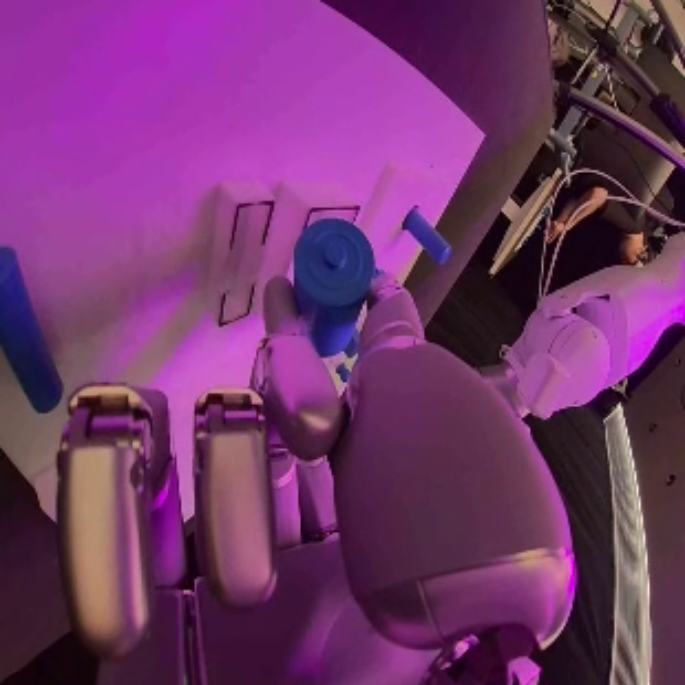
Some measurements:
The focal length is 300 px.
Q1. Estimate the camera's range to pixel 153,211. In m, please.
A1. Close to 0.089 meters.

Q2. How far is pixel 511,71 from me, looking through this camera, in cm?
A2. That's 21.4 centimeters.

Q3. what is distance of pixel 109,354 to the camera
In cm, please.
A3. It's 10.5 centimeters away.

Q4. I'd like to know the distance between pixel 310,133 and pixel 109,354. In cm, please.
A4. My estimate is 11.7 centimeters.

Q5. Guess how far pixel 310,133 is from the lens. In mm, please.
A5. It's roughly 121 millimeters from the lens.

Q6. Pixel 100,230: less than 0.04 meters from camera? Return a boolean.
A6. false

